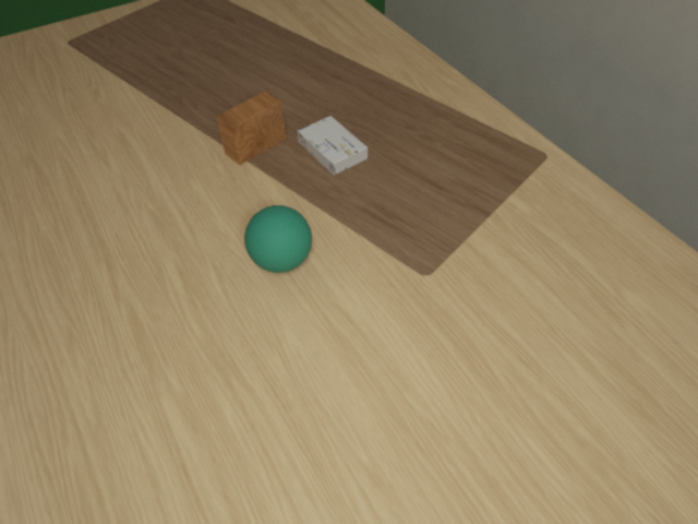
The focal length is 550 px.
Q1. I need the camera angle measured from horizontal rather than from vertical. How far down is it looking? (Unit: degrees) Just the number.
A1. 51

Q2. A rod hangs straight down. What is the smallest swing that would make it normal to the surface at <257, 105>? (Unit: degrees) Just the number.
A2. 1

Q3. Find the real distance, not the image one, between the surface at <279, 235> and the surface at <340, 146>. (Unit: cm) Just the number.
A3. 19.0

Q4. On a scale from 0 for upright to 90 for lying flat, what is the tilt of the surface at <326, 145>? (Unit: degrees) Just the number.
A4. 90

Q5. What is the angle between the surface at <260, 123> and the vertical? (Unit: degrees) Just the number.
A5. 0

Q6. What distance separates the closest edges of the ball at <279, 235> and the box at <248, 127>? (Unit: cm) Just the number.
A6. 12.6

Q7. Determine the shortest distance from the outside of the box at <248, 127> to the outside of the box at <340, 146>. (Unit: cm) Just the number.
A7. 1.7

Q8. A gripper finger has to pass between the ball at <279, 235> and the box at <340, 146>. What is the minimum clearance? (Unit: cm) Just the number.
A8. 10.5

